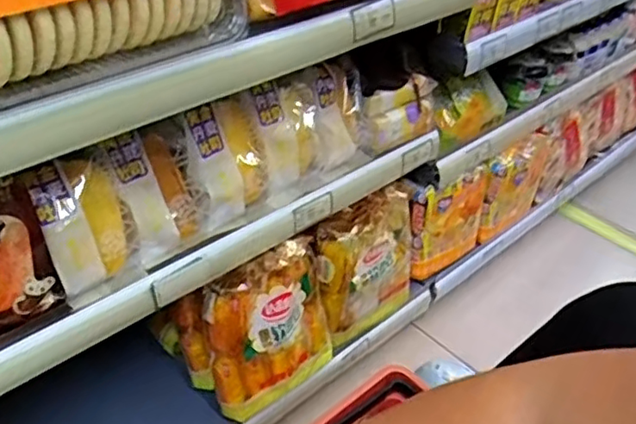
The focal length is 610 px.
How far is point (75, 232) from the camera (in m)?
0.559
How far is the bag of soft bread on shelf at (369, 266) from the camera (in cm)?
90.3
